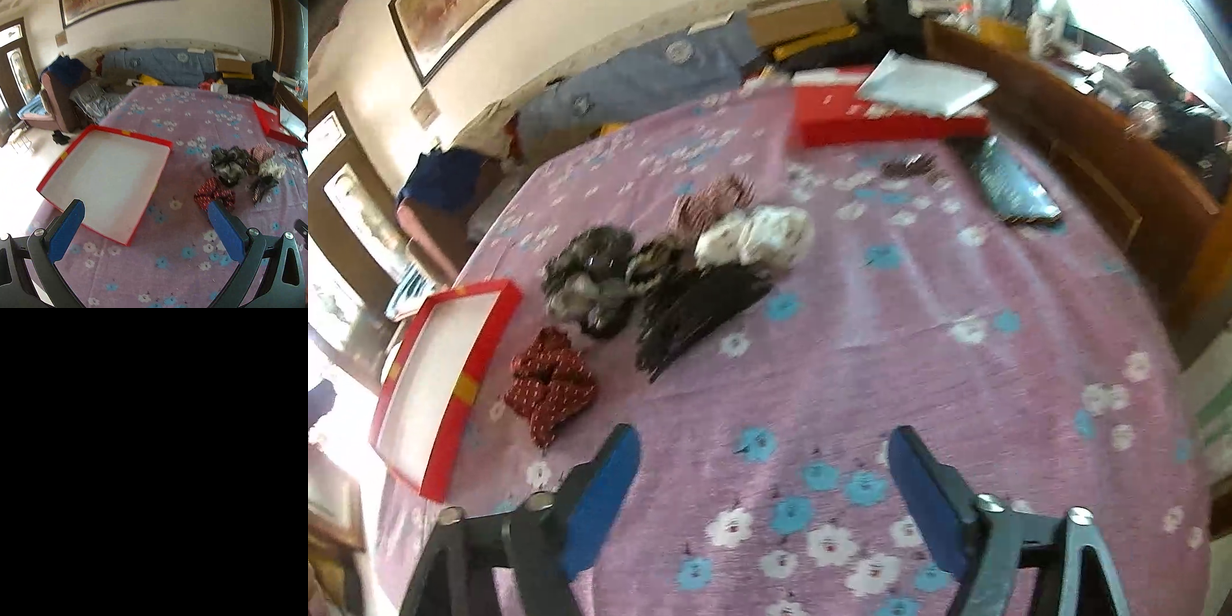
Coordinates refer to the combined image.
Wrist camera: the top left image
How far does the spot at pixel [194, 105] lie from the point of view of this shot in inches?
21.7
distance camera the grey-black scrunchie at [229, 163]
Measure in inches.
11.2
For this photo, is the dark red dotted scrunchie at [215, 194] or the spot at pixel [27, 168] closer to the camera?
dark red dotted scrunchie at [215, 194]
